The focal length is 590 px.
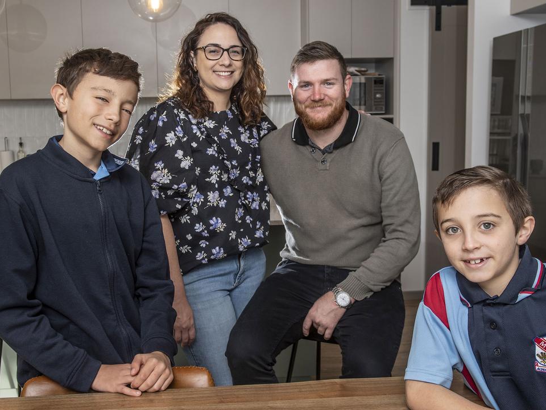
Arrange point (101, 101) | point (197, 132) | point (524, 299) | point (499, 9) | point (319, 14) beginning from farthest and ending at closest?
point (319, 14) → point (499, 9) → point (197, 132) → point (101, 101) → point (524, 299)

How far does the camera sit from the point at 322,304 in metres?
1.81

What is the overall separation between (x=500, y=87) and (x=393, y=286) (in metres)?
1.64

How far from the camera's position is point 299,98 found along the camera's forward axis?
1.95m

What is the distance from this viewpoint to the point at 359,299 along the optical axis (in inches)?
71.8

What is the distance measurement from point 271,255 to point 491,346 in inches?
61.5

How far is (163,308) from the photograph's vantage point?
1.41 m

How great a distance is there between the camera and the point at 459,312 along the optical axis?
1.15 meters

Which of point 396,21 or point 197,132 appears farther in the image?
point 396,21

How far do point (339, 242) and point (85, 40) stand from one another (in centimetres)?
321

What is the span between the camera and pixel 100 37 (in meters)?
4.37

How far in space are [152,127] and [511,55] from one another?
2005 mm

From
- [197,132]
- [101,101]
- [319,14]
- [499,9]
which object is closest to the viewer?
[101,101]

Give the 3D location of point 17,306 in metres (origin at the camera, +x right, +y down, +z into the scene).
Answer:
(-0.53, 0.21, 1.22)

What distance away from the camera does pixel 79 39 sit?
4.36 meters

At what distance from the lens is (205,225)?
1787 millimetres

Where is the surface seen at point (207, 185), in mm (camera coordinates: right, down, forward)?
(-197, -59, 1788)

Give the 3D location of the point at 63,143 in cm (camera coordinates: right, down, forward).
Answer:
(-50, -15, 140)

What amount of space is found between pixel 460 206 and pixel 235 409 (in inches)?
21.9

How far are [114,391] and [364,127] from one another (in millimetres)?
1170

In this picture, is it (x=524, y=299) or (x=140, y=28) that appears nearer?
(x=524, y=299)

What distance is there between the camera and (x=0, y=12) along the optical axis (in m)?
2.93

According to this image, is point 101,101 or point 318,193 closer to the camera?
point 101,101
